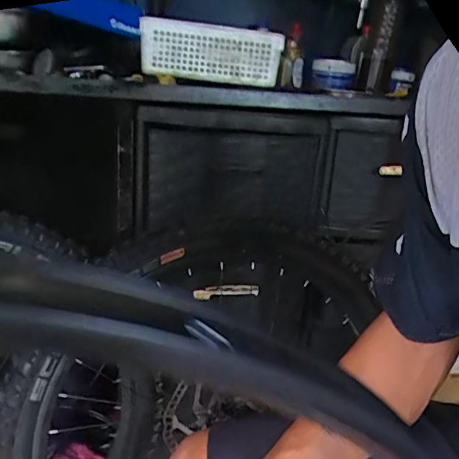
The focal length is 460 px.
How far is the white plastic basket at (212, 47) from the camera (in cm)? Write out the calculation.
Endpoints: (140, 44), (280, 61)
Physical size ~ 23.0 cm
Apparent size = sqrt((280 - 140)**2 + (61 - 44)**2) = 141 px
Distance from the camera = focal length * physical size / apparent size = 460 * 23.0 / 141 = 75.0 cm
